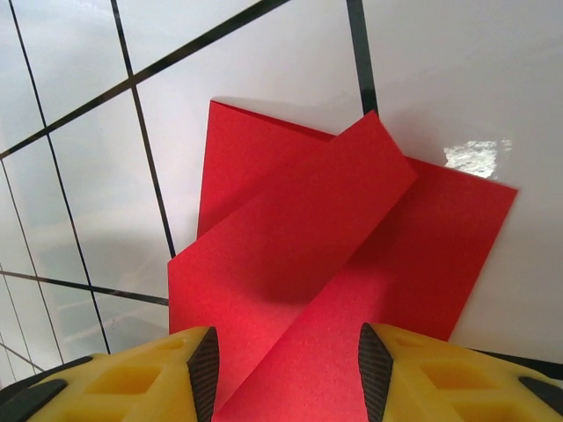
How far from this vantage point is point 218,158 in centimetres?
12.2

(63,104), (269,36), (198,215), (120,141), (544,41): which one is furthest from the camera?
(63,104)

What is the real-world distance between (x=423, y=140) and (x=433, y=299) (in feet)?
0.13

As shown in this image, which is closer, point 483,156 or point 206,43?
point 483,156

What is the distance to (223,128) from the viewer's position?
11.8 centimetres

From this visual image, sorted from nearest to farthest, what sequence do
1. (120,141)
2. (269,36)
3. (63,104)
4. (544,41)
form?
(544,41)
(269,36)
(120,141)
(63,104)

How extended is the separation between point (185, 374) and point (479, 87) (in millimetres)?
85

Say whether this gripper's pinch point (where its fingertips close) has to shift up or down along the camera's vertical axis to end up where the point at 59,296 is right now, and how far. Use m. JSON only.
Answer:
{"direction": "down", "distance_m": 0.028}

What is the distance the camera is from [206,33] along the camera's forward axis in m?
0.11

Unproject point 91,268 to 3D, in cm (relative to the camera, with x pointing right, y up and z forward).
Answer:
(-11.6, -3.3, 21.2)

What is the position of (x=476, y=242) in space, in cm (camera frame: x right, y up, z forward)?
(4.5, -0.6, 7.9)

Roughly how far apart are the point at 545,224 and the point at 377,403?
2.16 inches

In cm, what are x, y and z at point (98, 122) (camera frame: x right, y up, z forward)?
(-8.9, 4.5, 16.7)

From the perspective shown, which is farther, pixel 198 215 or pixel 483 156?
pixel 198 215

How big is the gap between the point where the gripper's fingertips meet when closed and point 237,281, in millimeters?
31

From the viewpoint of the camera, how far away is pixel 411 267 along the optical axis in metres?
0.09

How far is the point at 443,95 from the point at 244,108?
5.9cm

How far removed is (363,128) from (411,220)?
0.083ft

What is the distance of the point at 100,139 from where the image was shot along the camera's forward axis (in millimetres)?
169

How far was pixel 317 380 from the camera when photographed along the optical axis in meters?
0.12

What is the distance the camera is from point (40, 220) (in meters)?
0.24

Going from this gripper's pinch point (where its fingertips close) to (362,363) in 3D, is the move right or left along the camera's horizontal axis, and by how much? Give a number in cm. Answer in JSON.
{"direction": "right", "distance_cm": 2.1}

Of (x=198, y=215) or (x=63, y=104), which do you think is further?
(x=63, y=104)

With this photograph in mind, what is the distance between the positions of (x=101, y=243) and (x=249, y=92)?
0.14 metres

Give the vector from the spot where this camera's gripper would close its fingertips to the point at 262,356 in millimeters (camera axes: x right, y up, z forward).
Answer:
(-8, -14, 26)

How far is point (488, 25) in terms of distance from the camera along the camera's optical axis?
2.72 inches

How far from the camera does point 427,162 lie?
82 mm
